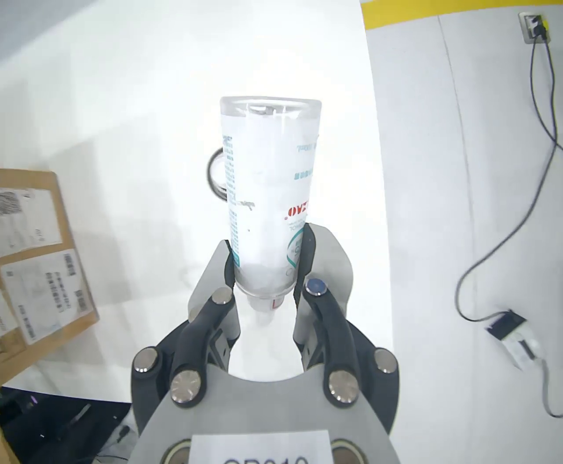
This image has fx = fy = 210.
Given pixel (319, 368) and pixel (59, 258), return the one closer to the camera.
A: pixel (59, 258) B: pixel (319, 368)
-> B
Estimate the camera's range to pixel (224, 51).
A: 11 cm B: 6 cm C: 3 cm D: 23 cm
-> D
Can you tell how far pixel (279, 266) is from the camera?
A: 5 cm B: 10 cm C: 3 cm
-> B
